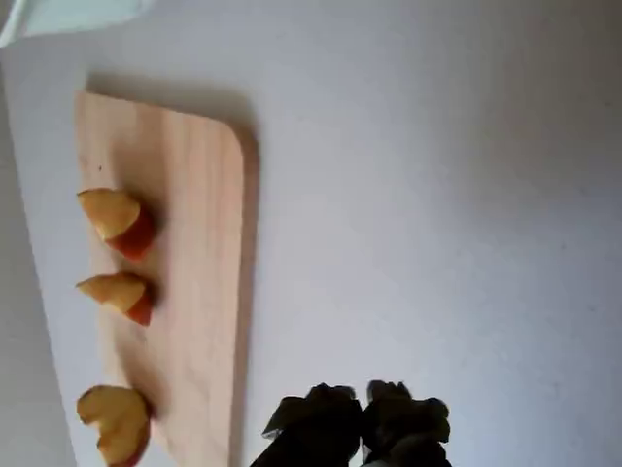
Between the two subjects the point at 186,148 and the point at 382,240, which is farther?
the point at 186,148

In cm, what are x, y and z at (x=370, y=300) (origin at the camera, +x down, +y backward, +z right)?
(1.7, -13.2, 3.4)

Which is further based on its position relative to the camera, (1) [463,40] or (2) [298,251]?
(2) [298,251]

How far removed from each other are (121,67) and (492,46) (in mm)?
184

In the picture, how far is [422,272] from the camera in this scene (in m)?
0.12

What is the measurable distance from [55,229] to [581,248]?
371 millimetres

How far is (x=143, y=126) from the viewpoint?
18.0 centimetres

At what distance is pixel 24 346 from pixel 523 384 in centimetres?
45.8

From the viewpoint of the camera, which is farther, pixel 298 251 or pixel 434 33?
pixel 298 251

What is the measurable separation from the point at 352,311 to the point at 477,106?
82mm

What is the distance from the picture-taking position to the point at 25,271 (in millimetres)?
372

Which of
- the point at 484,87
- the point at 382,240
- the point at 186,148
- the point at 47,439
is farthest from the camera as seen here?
the point at 47,439

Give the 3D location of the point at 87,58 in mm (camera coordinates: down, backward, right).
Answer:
(-122, -209, -121)

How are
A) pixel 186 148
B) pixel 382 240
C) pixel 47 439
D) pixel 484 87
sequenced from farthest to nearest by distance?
pixel 47 439 > pixel 186 148 > pixel 382 240 > pixel 484 87

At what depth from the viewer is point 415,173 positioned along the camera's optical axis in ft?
0.36

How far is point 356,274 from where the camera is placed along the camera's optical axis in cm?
13.3

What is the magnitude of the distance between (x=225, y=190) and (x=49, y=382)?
39.5cm

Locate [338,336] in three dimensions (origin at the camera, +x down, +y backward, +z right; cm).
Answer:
(3.5, -14.6, 2.4)

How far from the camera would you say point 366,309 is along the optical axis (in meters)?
0.13

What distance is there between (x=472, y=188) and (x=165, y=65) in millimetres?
152

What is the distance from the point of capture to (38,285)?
1.259 feet

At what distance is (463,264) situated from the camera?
107mm

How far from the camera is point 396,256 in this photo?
12.0 cm
